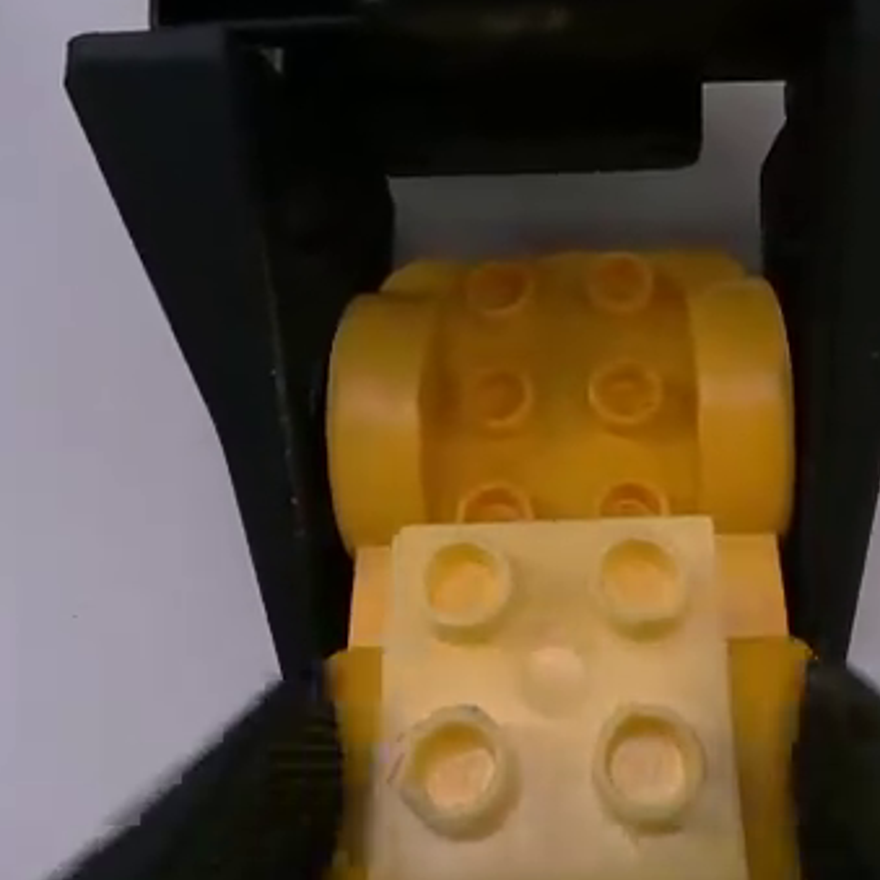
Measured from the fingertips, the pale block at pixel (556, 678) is 0.8 centimeters away.
